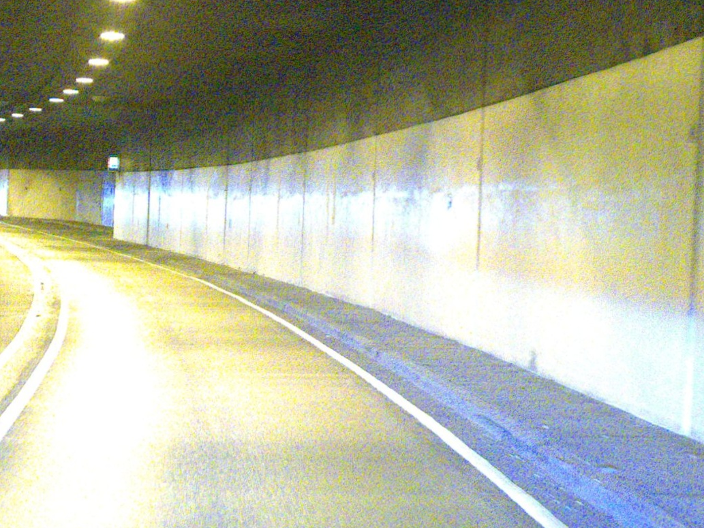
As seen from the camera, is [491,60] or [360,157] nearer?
[491,60]

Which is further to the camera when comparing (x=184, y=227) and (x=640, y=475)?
(x=184, y=227)

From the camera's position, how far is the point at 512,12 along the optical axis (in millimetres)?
24922

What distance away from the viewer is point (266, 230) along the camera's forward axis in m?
56.4

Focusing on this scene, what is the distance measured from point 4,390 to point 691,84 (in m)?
7.11

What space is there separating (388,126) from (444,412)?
59.3 feet

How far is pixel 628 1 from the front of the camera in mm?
18697

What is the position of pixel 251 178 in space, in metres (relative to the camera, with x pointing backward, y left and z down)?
(-61.29, 2.64, -2.22)

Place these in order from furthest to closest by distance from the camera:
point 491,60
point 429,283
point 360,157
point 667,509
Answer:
point 360,157
point 429,283
point 491,60
point 667,509

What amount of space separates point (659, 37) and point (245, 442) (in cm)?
436

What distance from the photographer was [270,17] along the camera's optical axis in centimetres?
4034

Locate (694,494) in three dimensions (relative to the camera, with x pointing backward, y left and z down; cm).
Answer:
(-1243, -181, 121)

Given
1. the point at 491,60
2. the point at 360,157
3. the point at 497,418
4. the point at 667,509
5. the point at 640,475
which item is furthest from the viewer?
the point at 360,157

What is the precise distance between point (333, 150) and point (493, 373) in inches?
896

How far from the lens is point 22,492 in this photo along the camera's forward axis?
13.0m

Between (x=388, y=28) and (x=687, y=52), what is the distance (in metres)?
20.3

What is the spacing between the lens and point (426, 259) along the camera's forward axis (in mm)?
31425

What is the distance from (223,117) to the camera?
2627 inches

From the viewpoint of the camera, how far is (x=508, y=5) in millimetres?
25445

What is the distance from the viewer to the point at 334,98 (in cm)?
4427

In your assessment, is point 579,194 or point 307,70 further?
point 307,70

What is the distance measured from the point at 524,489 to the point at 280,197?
40.1 meters

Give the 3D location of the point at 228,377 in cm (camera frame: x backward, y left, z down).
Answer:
(-2229, 118, 108)
